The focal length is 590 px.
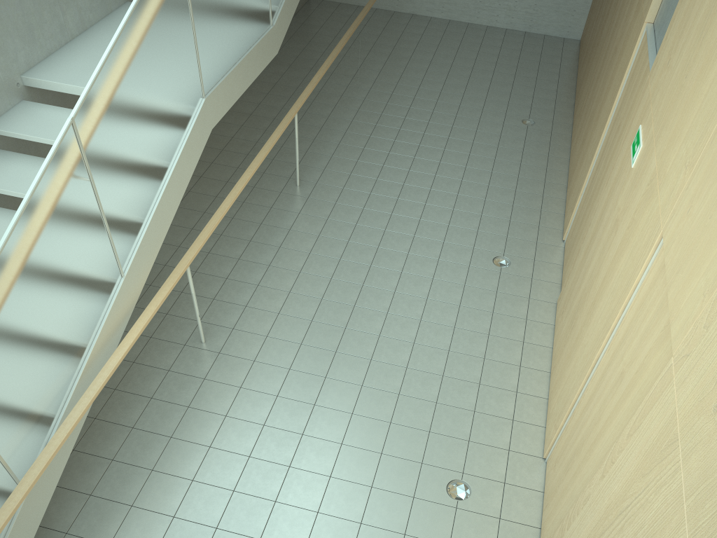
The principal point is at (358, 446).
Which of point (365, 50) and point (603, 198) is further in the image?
point (365, 50)

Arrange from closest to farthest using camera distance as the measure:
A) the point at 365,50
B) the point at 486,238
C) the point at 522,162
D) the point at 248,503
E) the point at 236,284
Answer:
the point at 248,503, the point at 236,284, the point at 486,238, the point at 522,162, the point at 365,50

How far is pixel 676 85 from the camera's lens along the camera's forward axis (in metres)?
3.43

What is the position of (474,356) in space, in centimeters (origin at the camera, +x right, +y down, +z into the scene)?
(104, -81, 534)

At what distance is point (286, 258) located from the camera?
19.8ft

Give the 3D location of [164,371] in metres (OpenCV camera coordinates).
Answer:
(-1.64, -0.64, 5.04)

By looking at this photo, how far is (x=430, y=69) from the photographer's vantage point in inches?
351

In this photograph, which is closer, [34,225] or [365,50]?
[34,225]

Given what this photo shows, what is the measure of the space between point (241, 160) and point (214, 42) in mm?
2690

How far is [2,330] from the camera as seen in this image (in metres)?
3.05

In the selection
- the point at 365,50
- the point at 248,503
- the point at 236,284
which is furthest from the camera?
the point at 365,50

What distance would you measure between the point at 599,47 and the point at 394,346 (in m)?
5.07

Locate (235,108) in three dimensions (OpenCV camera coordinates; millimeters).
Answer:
(-1629, -4490, 7885)

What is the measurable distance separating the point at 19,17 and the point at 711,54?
484 cm

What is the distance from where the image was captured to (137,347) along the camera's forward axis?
5.19 meters

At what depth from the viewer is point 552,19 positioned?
9794mm

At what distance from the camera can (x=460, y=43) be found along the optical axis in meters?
9.58

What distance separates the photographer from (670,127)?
11.0 feet

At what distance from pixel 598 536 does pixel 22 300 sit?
3.19m

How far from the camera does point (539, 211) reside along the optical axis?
22.3ft

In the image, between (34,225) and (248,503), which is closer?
(34,225)

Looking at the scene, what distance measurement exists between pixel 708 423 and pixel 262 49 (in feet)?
16.9

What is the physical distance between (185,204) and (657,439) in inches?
227
